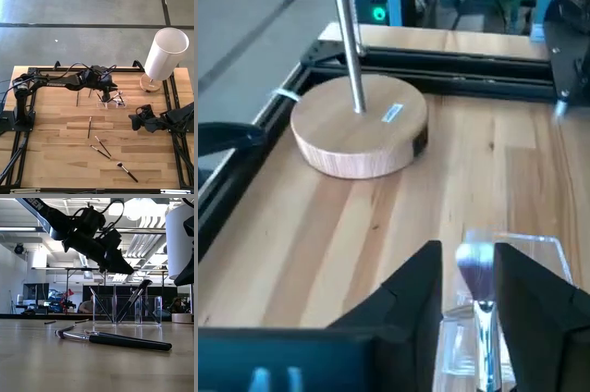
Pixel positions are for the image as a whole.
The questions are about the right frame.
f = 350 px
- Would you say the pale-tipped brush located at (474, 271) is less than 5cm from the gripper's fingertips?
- yep
